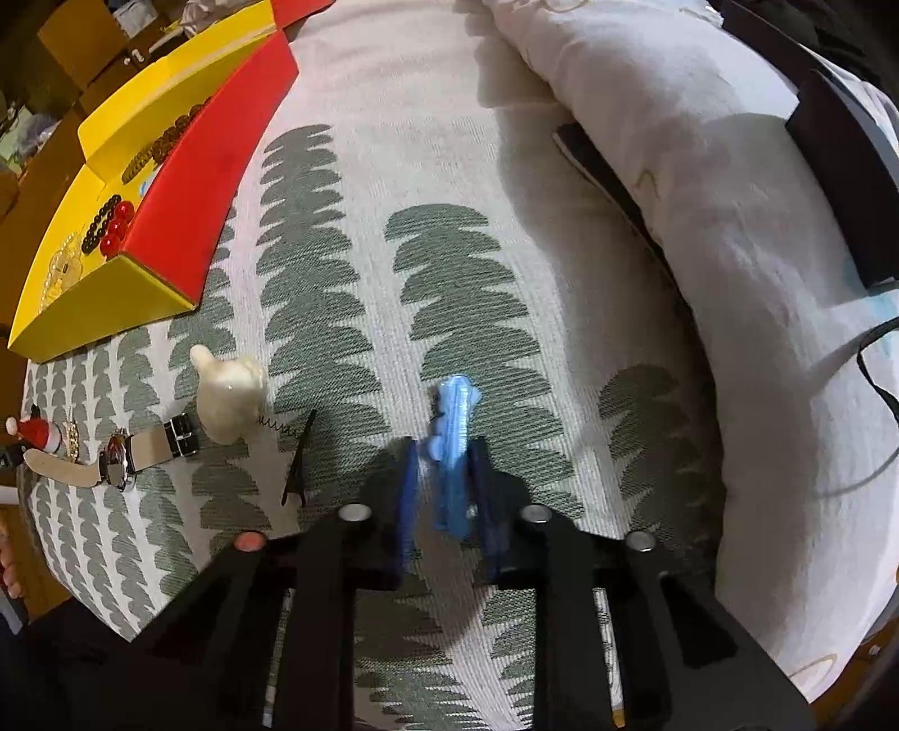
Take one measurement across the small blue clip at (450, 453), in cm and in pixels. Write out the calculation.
Real size ≈ 5.7 cm
Endpoints: (444, 530), (458, 374)
Apparent size = √((458 − 444)² + (530 − 374)²) = 157 px
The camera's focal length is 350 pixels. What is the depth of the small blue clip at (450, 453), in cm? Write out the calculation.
Distance = focal length × real size ÷ apparent size = 350 × 5.7 ÷ 157 = 12.7 cm
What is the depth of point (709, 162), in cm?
7.6
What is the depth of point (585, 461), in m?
0.121
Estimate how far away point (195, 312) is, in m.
0.144
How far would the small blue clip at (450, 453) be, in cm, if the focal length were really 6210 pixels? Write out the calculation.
Distance = focal length × real size ÷ apparent size = 6210 × 5.7 ÷ 157 = 225.5 cm
